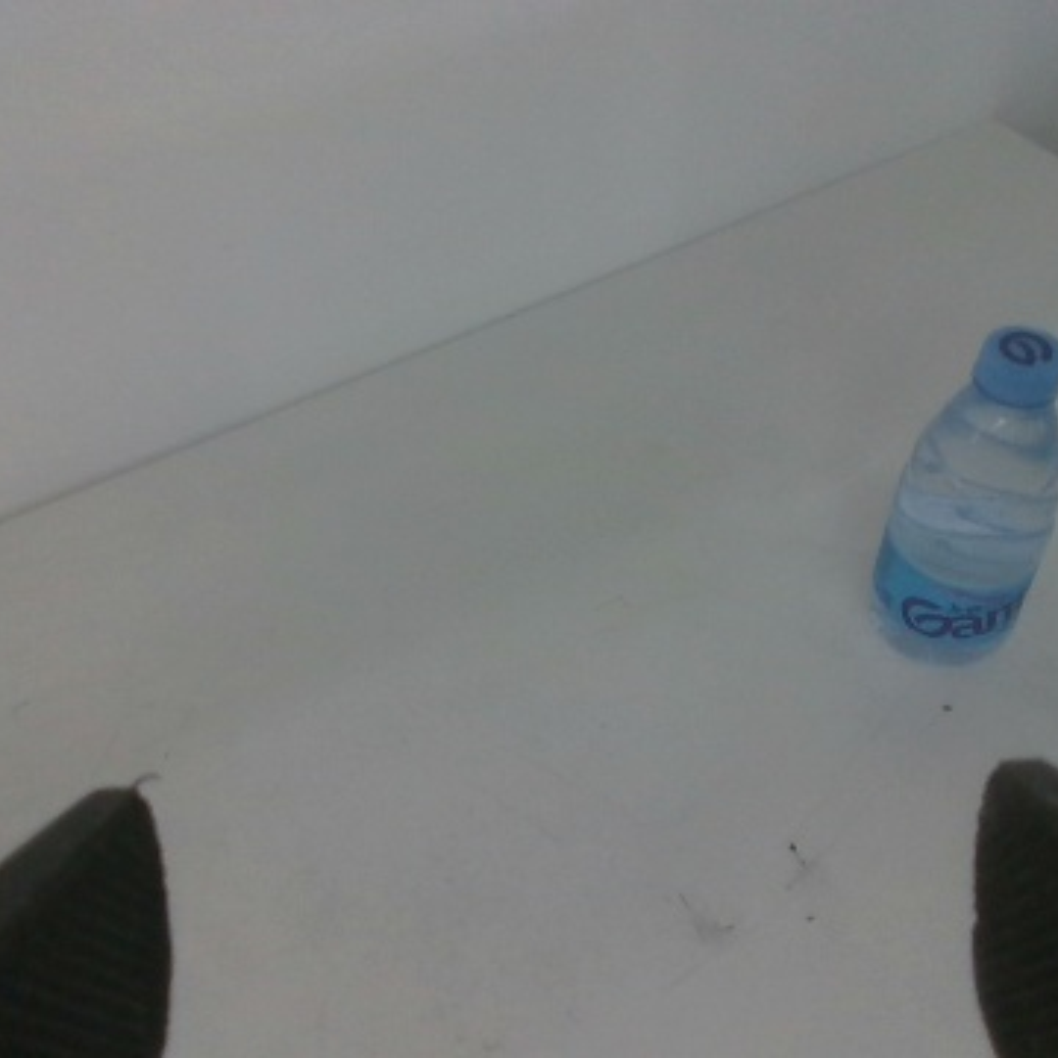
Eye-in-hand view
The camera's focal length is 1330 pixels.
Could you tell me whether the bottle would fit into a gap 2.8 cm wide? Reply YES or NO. NO
